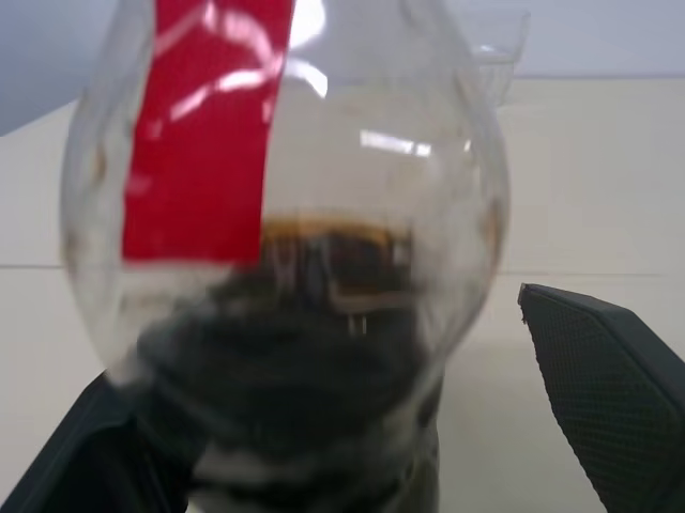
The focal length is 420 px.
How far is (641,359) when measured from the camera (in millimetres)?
62

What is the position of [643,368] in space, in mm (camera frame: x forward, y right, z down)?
(61, 44, 16)

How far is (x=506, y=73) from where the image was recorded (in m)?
0.39

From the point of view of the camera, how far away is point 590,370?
0.07 meters

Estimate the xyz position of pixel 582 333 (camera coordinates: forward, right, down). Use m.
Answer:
(0.075, 0.043, 0.014)

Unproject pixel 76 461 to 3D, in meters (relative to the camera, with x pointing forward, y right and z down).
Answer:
(0.060, -0.038, 0.030)

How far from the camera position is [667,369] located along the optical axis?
2.38 inches

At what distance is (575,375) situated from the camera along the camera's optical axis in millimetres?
77

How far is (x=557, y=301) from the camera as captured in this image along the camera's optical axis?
8.4 centimetres

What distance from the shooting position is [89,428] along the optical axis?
0.06m

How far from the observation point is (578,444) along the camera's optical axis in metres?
0.07

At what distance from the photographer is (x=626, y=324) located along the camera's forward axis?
0.229ft
